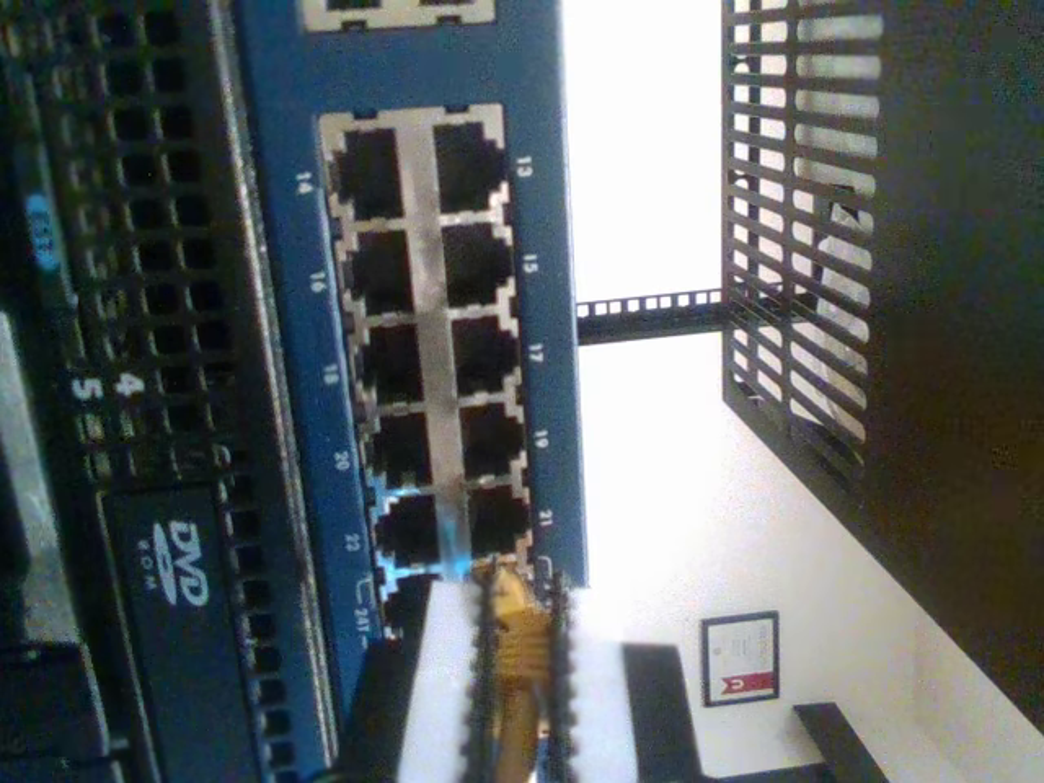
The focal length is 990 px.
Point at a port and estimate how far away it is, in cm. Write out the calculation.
Position in the image: (483, 349)
Edges: (483, 319), (490, 392)
Span in the image = √((490 − 483)² + (392 − 319)²) = 73 px
Physical span ≈ 1.2 cm
Distance from the camera = focal length × physical span ÷ span in the image = 990 × 1.2 ÷ 73 = 16.3 cm
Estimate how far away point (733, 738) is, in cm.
300.6
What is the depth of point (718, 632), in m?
2.869
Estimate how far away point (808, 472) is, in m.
0.476
